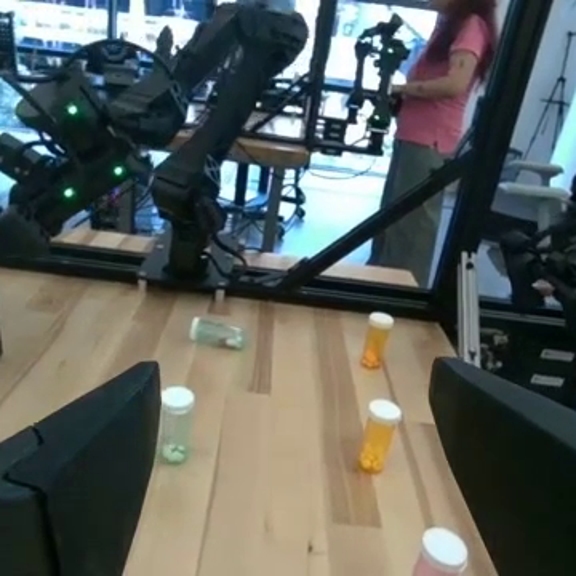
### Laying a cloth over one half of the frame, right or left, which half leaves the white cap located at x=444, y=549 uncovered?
left

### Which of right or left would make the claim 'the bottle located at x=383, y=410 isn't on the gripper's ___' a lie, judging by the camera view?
right

